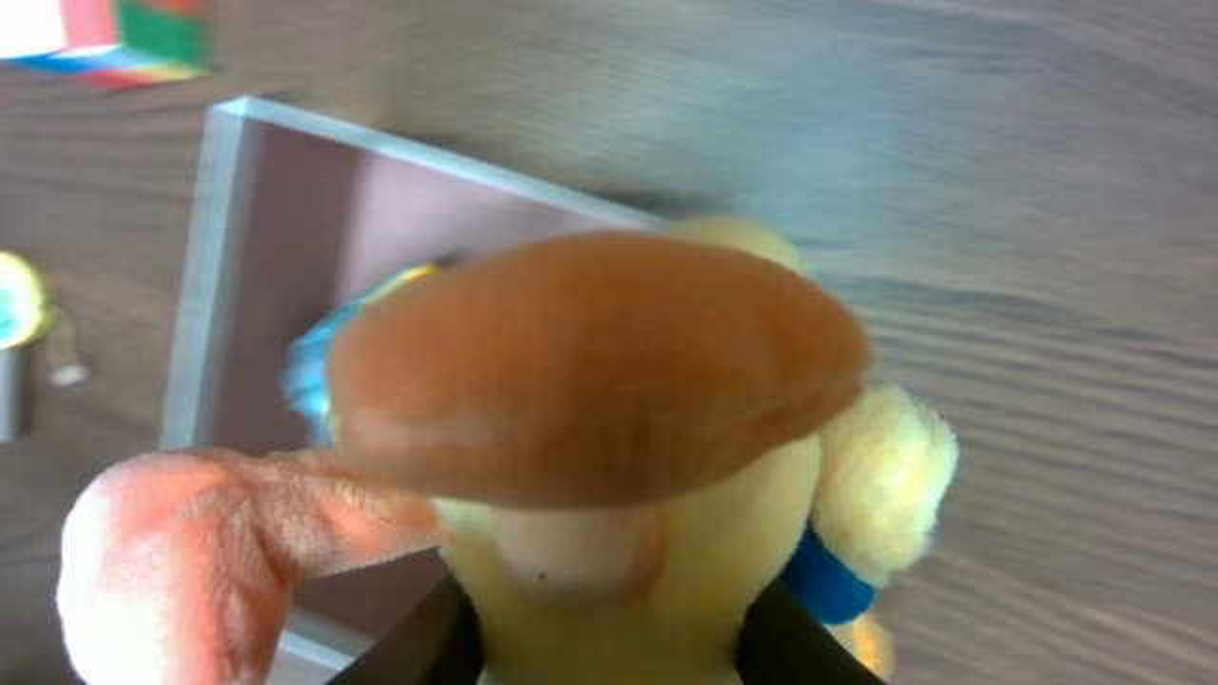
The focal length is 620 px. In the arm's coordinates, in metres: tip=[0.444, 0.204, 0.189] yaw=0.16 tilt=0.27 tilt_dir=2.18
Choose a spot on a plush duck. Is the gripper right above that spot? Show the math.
Plush duck: at (606, 417)
Going straight down, the gripper lands at: (602, 566)
Error right in the image ≈ 0.003 m
Error up in the image ≈ 0.032 m
Image right, in the arm's axes = (cos(yaw), sin(yaw)) = (cos(0.16), sin(0.16)) = (0.987, 0.159)
Image up, in the arm's axes = (-sin(yaw), cos(yaw)) = (-0.159, 0.987)
Move = error right × image right + error up × image up = 0.003 × (0.987, 0.159) + 0.032 × (-0.159, 0.987) = (-0.002, 0.032) m
New position = tip + move = (0.444, 0.204) + (-0.002, 0.032) = (0.442, 0.236) m
Length of the move = √((-0.002)² + 0.032²) = 0.032 m
Lined up (within 0.02 m)? 0.032 ≥ 0.02, so no
